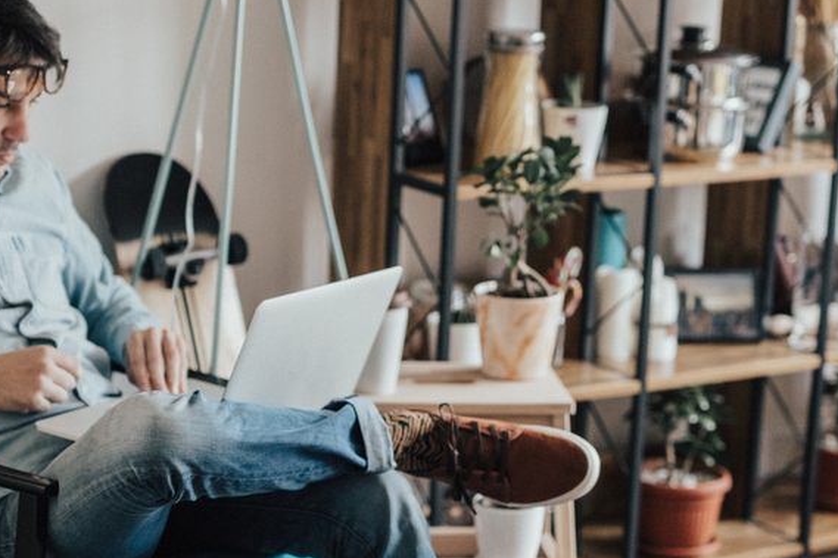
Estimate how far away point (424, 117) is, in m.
3.324
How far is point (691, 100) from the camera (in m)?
3.557
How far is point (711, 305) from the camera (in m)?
3.801
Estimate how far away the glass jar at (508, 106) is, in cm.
328.1
